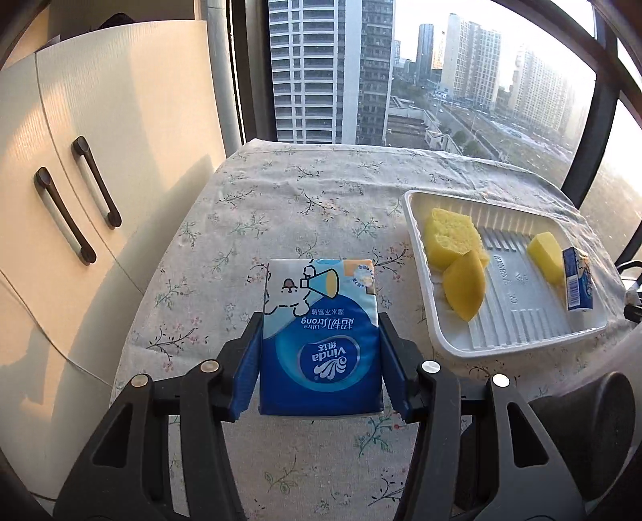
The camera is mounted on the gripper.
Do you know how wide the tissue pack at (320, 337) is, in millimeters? 50
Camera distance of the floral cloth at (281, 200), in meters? 0.298
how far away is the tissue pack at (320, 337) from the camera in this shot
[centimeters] 10.0
